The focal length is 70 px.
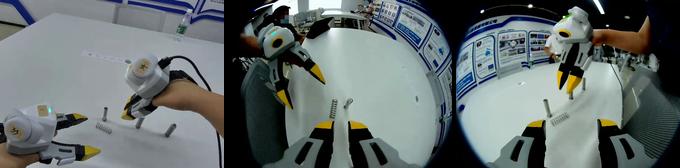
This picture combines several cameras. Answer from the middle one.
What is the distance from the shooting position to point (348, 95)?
223 mm

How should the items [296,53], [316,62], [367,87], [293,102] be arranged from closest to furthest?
[296,53]
[293,102]
[367,87]
[316,62]

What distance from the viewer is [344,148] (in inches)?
5.82

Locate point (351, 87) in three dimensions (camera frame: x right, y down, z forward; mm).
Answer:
(33, 3, 237)

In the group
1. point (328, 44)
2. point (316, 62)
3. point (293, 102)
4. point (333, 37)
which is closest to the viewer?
point (293, 102)

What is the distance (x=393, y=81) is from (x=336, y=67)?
251 mm

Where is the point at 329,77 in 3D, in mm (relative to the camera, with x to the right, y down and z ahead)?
(-41, -30, 247)

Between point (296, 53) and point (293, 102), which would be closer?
point (296, 53)

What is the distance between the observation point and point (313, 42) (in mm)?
351

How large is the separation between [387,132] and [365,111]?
113 millimetres

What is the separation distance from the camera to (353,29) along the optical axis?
0.51 meters

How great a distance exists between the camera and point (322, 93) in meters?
0.22

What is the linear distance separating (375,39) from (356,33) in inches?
6.18

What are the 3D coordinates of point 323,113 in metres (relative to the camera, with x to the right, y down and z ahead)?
(-0.051, 0.075, 0.191)

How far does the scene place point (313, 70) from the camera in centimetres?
15.4

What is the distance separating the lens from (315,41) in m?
0.36

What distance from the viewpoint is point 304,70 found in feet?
0.83

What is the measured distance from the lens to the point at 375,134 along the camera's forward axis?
0.554 feet

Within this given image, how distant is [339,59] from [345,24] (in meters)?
2.46

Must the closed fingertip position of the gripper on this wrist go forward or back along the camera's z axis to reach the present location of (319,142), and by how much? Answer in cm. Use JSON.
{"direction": "back", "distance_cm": 7.7}

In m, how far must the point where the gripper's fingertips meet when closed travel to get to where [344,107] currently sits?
0.08

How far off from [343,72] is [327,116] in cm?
15.5

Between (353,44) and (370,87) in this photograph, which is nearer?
(370,87)

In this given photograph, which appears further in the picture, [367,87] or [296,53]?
[367,87]

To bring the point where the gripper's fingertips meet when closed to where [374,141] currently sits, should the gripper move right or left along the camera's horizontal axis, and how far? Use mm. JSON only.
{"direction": "right", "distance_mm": 25}

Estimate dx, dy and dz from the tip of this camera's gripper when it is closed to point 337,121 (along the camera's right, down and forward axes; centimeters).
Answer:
(-1.4, 3.4, 5.9)

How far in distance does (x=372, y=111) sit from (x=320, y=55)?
0.984 feet
